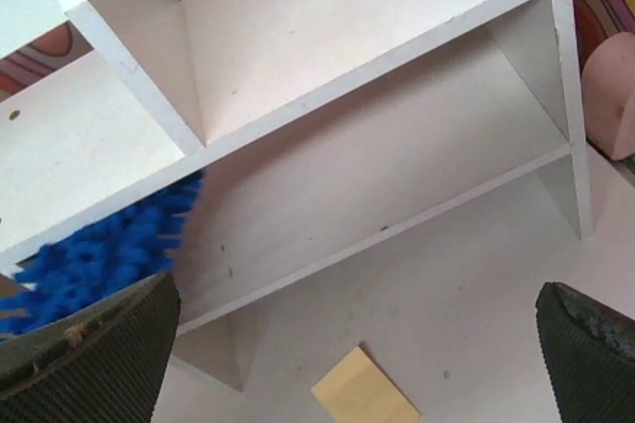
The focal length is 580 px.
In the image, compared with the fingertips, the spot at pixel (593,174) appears higher.
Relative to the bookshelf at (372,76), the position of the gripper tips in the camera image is lower.
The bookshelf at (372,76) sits 0.158 m from the gripper's fingertips.
